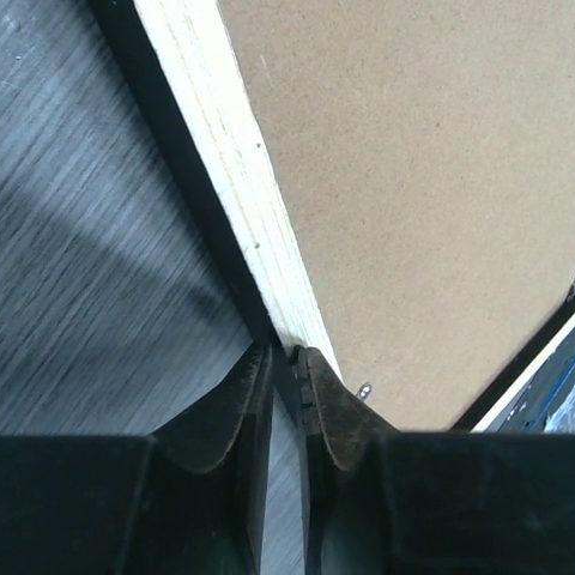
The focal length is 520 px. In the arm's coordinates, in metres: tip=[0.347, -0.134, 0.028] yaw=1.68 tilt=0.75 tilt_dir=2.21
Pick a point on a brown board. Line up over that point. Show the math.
Brown board: pixel (436, 138)
Where the gripper would land: (281, 352)
Offset right in the picture ≈ 0.069 m
Offset up in the picture ≈ 0.050 m
Picture right, in the arm's axes = (cos(yaw), sin(yaw)) = (cos(1.68), sin(1.68)) = (-0.109, 0.994)
Picture up, in the arm's axes = (-sin(yaw), cos(yaw)) = (-0.994, -0.109)
Move = offset right * picture right + offset up * picture up = 0.069 * (-0.109, 0.994) + 0.050 * (-0.994, -0.109) = (-0.057, 0.063) m
Goal = tip + move = (0.347, -0.134) + (-0.057, 0.063) = (0.290, -0.071) m
Length of the move = sqrt((-0.057)^2 + 0.063^2) = 0.085 m
Lined up before the move (within 0.02 m)? 0.085 >= 0.02, so no
